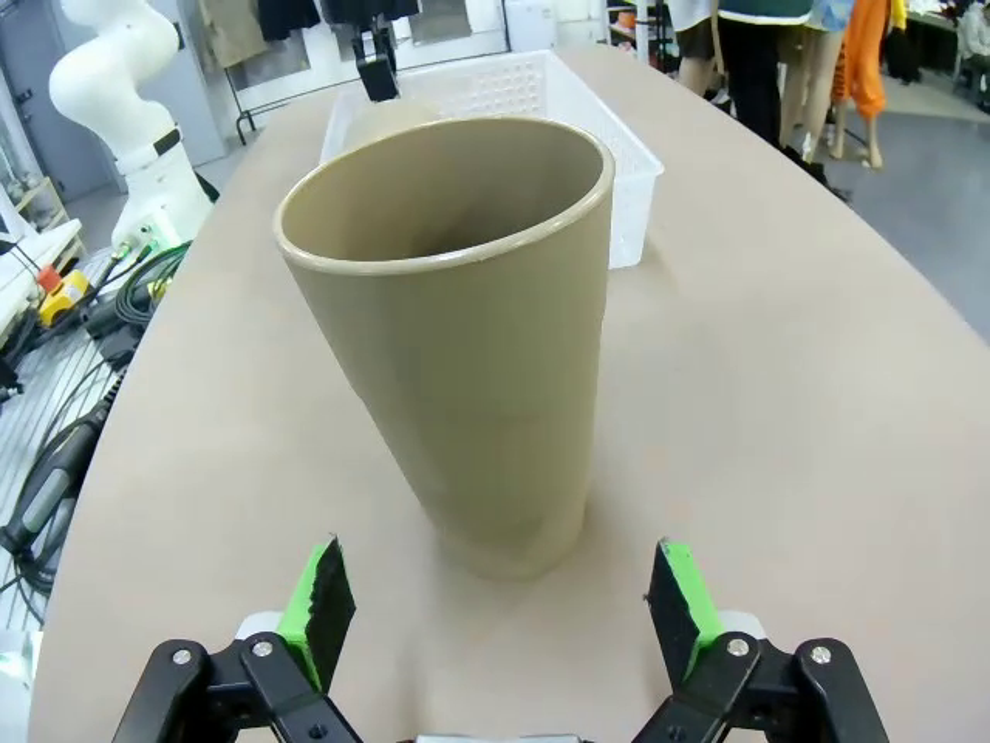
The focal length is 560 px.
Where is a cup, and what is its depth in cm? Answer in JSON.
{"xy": [466, 342], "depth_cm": 12.2}
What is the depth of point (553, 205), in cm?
16.4
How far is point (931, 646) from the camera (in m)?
0.165
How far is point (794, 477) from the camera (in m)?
0.235
